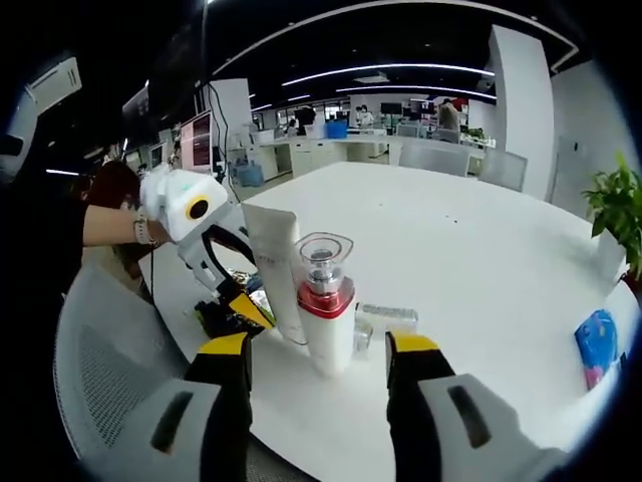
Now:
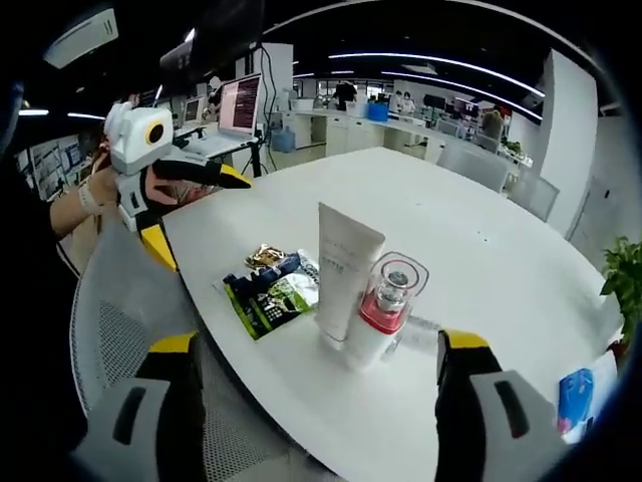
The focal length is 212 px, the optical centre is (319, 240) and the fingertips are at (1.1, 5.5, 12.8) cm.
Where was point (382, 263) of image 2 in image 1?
[302, 243]
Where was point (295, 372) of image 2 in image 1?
[267, 383]
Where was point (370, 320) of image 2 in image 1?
[309, 308]
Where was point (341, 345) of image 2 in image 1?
[307, 349]
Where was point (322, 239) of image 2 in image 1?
[251, 237]
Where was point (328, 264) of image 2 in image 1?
[261, 261]
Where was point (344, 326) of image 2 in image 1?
[300, 326]
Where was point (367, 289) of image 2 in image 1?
[299, 276]
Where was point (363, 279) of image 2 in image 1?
[293, 266]
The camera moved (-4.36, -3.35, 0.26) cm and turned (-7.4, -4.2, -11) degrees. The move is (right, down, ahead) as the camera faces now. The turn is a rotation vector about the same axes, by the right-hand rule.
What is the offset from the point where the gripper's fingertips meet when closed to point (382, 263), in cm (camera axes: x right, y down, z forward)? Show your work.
Match in image 1: (302, 243)
Lens distortion: small
Without the rotation = (302, 243) rotated by (7.4, 4.2, 11) degrees = (320, 214)
Shift in x = 320 - 382 = -62 px
Pixels from centre = 320 - 319 = 1 px
Depth = (focal length * move right - pixels from centre * move ahead) / shift = (212 * (-4.36) - 1 * 0.26) / (-62) = (-924.32 - 0.26) / (-62) = -924.58 / (-62) = 14.9 cm
Right of the camera: about 4.6 cm
Down from the camera: about 1.7 cm
Offset = (right, down, depth) - fingertips = (4.6, 1.7, 14.9) - (1.1, 5.5, 12.8) = (3.5, -3.8, 2.1) cm
Between the fingers? no
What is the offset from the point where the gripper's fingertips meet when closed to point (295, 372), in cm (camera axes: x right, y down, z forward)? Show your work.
Match in image 1: (267, 383)
Lens distortion: too large to triangulate
Depth: about 22.1 cm
Right of the camera: about -2.9 cm
Down from the camera: about 15.9 cm
Offset = (right, down, depth) - fingertips = (-2.9, 15.9, 22.1) - (1.1, 5.5, 12.8) = (-4.0, 10.4, 9.3) cm
Between the fingers? no
